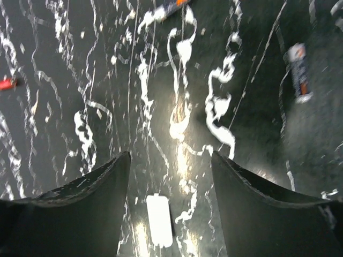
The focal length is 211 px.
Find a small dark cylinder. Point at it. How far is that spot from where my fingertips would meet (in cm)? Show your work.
Where the fingertips would meet: pixel (171, 157), depth ≈ 14.9 cm
Small dark cylinder: pixel (297, 72), depth ≈ 16.3 cm
Ahead = object depth − fingertip depth = 16.3 − 14.9 = 1.4 cm
Right of the fingertips ≈ 9.9 cm
Down from the fingertips ≈ -6.5 cm
Distance = √(ahead² + right² + down²) = √(1.4² + 9.9² + (-6.5)²) = 11.9 cm
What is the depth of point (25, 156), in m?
0.32
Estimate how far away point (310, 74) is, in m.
0.16
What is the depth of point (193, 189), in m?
0.22
